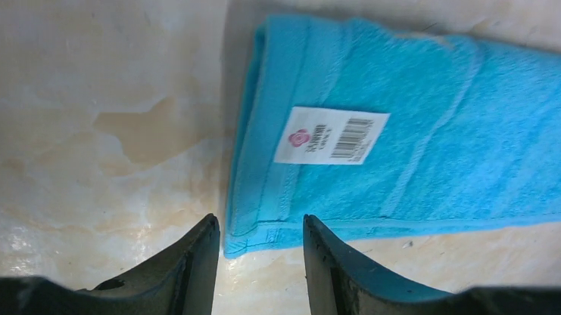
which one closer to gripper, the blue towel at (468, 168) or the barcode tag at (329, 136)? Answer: the barcode tag
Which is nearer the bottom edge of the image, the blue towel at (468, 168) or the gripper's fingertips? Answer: the gripper's fingertips
